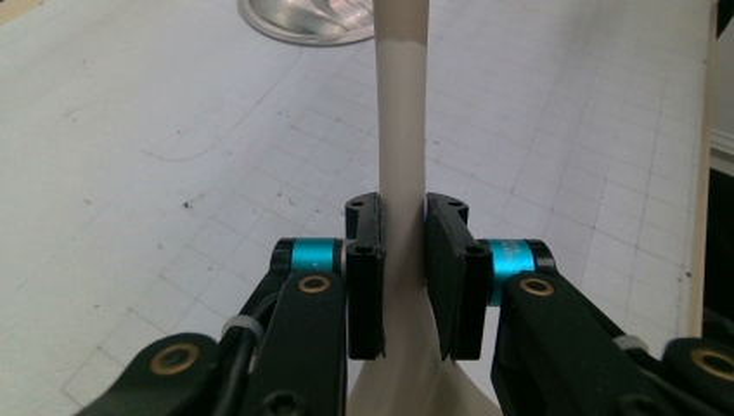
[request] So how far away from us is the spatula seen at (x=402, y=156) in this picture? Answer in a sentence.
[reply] From the viewpoint of this photo, the spatula seen at (x=402, y=156) is 9.2 centimetres away.
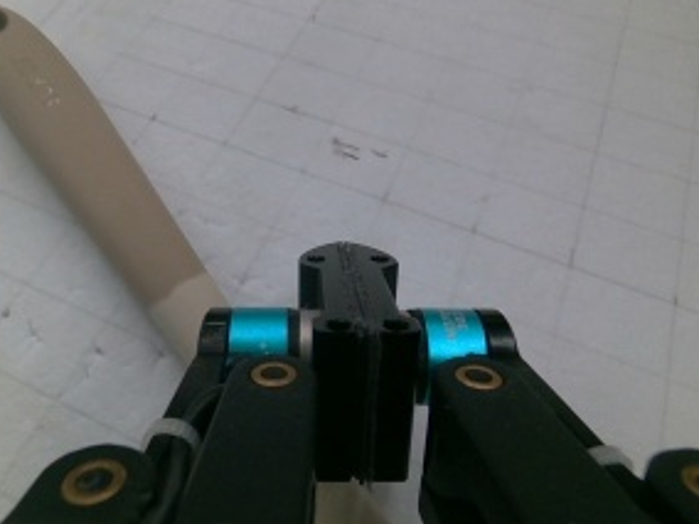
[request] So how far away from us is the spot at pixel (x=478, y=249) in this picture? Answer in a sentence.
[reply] From the viewpoint of this photo, the spot at pixel (x=478, y=249) is 13.7 centimetres away.
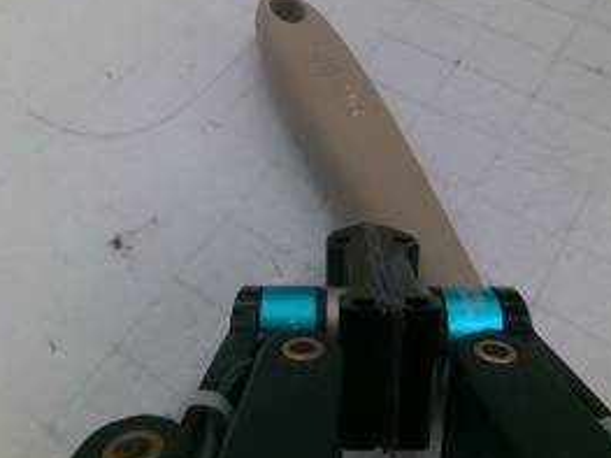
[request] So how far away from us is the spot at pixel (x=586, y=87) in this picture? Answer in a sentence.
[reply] From the viewpoint of this photo, the spot at pixel (x=586, y=87) is 14.3 centimetres away.
